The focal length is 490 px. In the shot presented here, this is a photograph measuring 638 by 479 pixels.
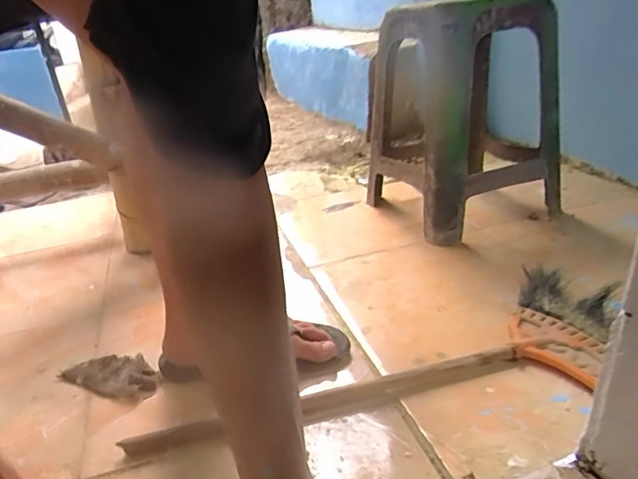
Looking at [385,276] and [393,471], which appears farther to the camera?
[385,276]

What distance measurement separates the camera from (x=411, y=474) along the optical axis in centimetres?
55.7

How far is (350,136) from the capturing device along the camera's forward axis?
1833 mm

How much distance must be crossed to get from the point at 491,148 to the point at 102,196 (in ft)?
3.912

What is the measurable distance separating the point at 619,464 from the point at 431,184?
2.263ft

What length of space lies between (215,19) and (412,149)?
4.065 ft

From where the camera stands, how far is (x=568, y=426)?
60.1cm

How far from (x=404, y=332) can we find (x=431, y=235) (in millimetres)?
309

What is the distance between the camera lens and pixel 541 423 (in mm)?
612

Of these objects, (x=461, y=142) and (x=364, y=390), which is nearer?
(x=364, y=390)

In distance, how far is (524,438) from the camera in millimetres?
589

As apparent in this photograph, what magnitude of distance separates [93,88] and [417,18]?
63.4cm

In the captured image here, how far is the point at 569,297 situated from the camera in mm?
840

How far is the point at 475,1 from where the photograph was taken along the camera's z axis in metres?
0.901

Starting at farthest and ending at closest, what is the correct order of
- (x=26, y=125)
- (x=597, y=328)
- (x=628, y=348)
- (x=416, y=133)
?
1. (x=416, y=133)
2. (x=26, y=125)
3. (x=597, y=328)
4. (x=628, y=348)

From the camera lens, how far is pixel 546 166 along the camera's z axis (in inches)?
42.48

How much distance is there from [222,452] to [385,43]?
870mm

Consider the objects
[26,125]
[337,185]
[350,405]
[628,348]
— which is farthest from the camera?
[337,185]

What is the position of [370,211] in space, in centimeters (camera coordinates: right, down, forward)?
(12.8, -6.9, 127.4)

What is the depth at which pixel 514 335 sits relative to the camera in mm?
750

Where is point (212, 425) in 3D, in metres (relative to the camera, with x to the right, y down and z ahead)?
(-0.138, 0.240, 0.612)

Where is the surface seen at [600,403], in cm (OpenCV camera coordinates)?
(22.7, 13.4, 40.7)

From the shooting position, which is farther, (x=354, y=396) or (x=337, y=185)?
(x=337, y=185)
